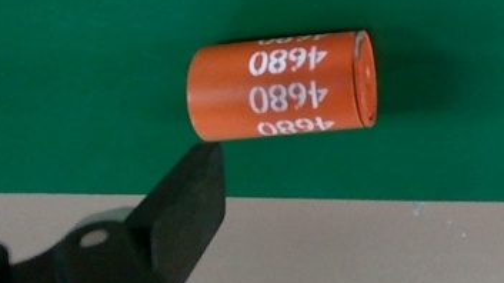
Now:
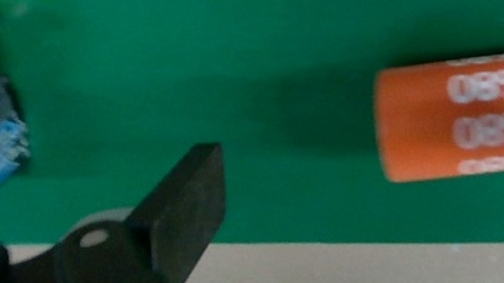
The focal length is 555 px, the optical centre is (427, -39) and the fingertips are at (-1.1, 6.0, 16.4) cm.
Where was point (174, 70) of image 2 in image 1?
[165, 48]
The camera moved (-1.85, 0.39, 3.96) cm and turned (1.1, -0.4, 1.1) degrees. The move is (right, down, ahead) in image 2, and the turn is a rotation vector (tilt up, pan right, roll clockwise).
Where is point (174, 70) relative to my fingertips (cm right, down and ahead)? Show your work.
In image 1: (165, 48)
Lens distortion: small
With the camera's turn undone = (165, 48) rotated by (-1.1, 0.4, -1.1) degrees = (171, 64)
Shift in y = 64 − 70 = -6 px, too small to triangulate
Depth ≈ 23.7 cm
Right of the camera = (x − centre x) × depth ÷ focal length = (174 − 427) × 23.7 ÷ 555 = -10.8 cm
Down from the camera = (y − centre y) × depth ÷ focal length = (70 − (-39)) × 23.7 ÷ 555 = 4.7 cm
From the fingertips = (right, down, depth) − fingertips = (-10.8, 4.7, 23.7) − (-1.1, 6.0, 16.4) = (-9.7, -1.3, 7.3) cm
Between the fingers? no
